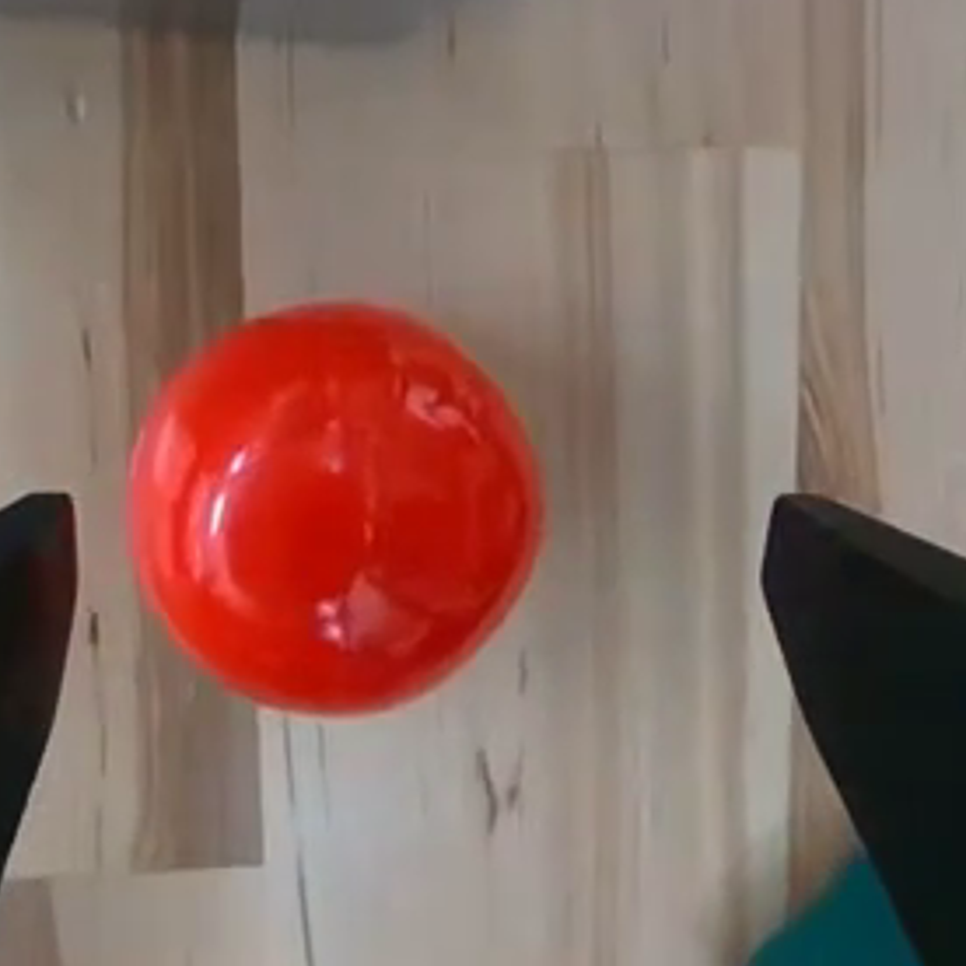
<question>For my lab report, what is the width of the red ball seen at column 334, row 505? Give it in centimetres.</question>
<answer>~5.3 cm</answer>
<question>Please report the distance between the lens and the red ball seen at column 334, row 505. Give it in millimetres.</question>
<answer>~139 mm</answer>
